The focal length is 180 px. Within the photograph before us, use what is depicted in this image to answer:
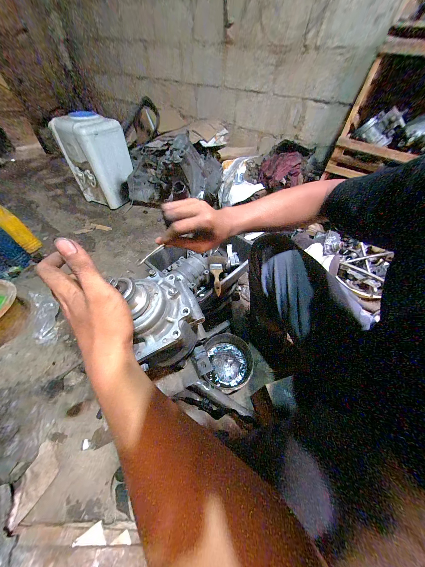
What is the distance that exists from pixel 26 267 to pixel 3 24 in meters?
1.284

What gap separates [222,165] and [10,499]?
67.22 inches

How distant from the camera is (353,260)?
97.1cm

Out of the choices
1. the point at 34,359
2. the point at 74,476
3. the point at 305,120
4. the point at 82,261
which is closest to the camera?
the point at 82,261

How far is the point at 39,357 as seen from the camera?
27.17 inches

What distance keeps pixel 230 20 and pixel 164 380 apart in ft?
4.816

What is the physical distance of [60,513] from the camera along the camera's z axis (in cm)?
45.7

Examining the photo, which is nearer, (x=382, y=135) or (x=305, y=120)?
(x=382, y=135)

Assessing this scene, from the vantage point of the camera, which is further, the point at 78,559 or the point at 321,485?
the point at 78,559

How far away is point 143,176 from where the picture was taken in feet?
4.352

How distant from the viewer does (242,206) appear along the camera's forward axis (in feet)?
1.149

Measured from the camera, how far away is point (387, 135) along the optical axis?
2.530 ft

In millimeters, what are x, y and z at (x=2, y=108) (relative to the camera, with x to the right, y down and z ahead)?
(-1843, -1534, 1566)

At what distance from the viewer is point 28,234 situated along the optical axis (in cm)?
101.9

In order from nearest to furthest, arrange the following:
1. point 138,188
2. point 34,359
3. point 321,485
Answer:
point 321,485 < point 34,359 < point 138,188

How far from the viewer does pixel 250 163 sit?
3.776 ft

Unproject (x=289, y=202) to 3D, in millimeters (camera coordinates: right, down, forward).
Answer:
(156, -164, 364)

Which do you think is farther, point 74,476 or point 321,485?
point 74,476

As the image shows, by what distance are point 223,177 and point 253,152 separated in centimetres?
41.9

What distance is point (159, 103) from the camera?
1295 mm

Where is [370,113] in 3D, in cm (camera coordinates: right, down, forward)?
(72.7, -78.1, 82.2)

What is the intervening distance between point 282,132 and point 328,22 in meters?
0.461

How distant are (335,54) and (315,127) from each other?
0.934ft
